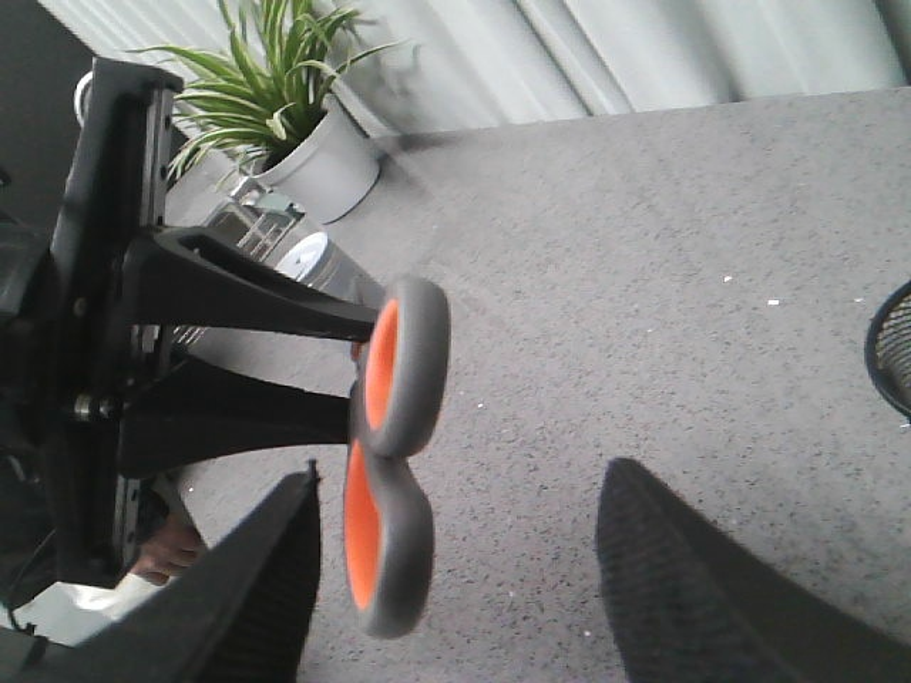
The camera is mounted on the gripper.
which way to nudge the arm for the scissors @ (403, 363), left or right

Left

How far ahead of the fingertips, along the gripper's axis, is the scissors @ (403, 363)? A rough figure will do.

3cm

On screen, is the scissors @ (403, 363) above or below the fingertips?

Above

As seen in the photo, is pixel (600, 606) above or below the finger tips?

Below

